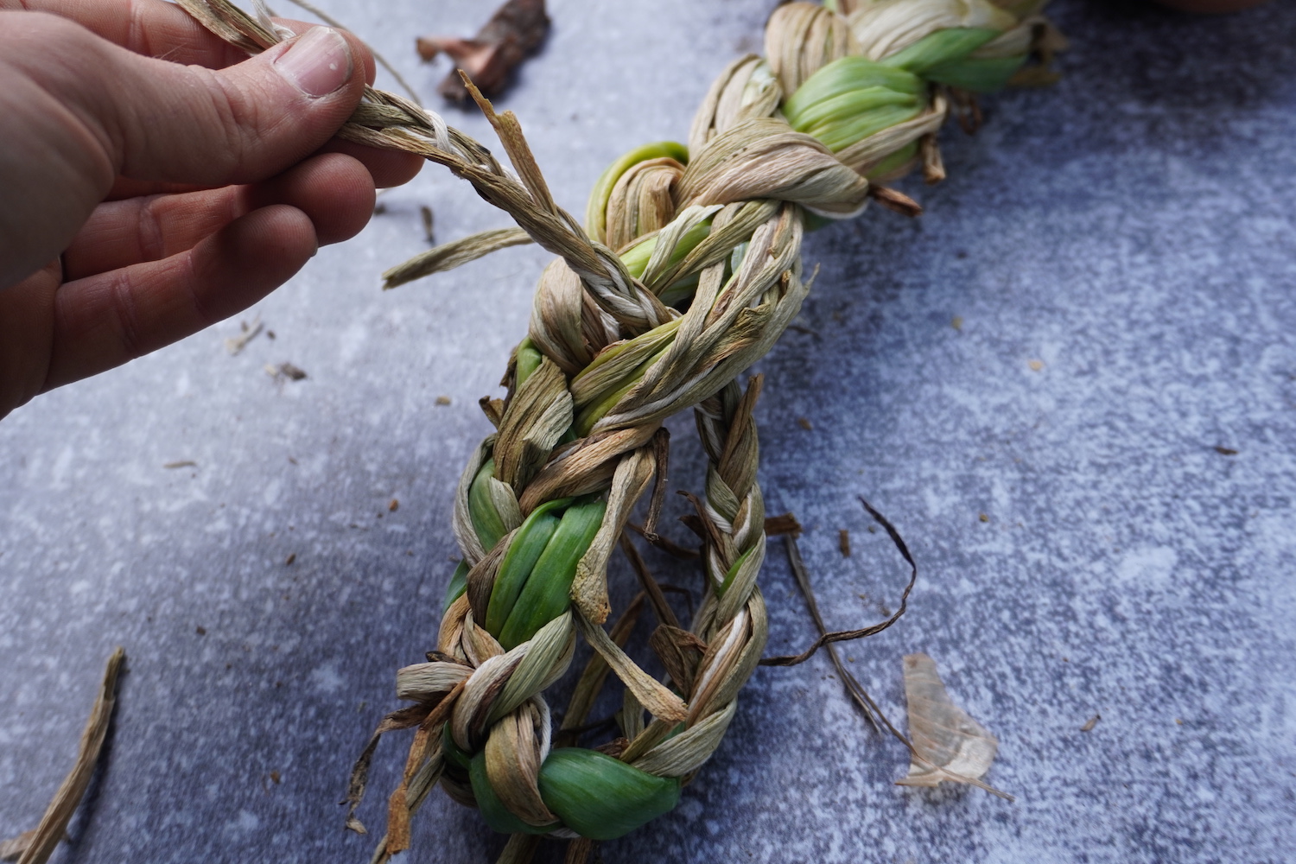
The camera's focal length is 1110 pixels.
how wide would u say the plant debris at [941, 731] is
0.027 m

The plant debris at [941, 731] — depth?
0.307 m

